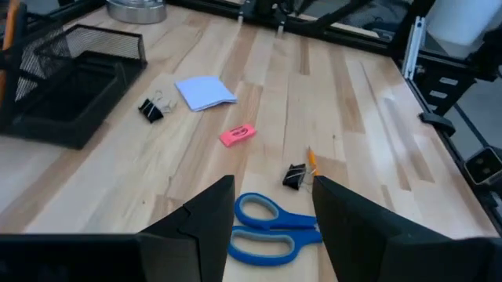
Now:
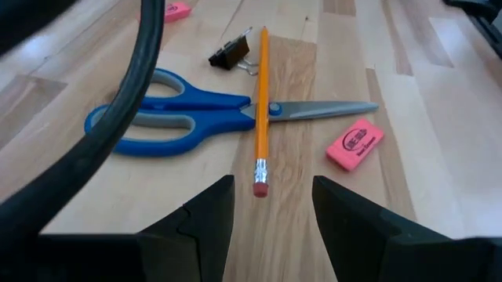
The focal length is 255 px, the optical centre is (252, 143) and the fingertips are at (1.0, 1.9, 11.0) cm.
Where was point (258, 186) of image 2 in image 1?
out of view
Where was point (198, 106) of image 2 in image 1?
[290, 226]
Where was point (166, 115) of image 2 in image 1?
[275, 235]
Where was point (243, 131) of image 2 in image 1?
[318, 243]
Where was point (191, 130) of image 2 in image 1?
[293, 247]
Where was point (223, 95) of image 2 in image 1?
[302, 217]
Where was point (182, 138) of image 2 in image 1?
[290, 254]
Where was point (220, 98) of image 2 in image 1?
[301, 219]
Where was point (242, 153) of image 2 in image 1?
[322, 261]
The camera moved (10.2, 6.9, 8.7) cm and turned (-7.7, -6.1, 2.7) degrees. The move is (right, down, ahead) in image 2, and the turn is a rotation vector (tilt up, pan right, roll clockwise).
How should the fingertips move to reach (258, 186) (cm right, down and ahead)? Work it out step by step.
Same point in image 1: out of view, so can't triangulate
Depth by eye ≈ 12.4 cm
Right of the camera = (x - centre x) × depth / focal length = (258 - 252) × 12.4 / 255 = 0.3 cm
Down from the camera = (y - centre y) × depth / focal length = (186 - 143) × 12.4 / 255 = 2.1 cm
From the fingertips = (right, down, depth) - fingertips = (0.3, 2.1, 12.4) - (1.0, 1.9, 11.0) = (-0.7, 0.2, 1.4) cm
Is that point where the fingertips would close? maybe
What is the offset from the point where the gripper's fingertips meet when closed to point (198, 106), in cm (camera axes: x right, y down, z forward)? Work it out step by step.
Same point in image 1: (290, 226)
Lens distortion: small
Corrected for the turn = (290, 226) rotated by (7.7, 6.1, -2.7) degrees = (320, 188)
Shift in x = 320 - 198 = 122 px
Pixels from centre = 320 - 252 = 68 px
Depth = (focal length × move right - pixels from centre × move ahead) / shift = (255 × 10.2 - 68 × 8.7) / 122 = (2601 - 591.6) / 122 = 2009.4 / 122 = 16.5 cm
Right of the camera = (x - centre x) × depth / focal length = (198 - 252) × 16.5 / 255 = -3.5 cm
Down from the camera = (y - centre y) × depth / focal length = (106 - 143) × 16.5 / 255 = -2.4 cm
From the fingertips = (right, down, depth) - fingertips = (-3.5, -2.4, 16.5) - (1.0, 1.9, 11.0) = (-4.5, -4.3, 5.5) cm
Is that point where the fingertips would close? no
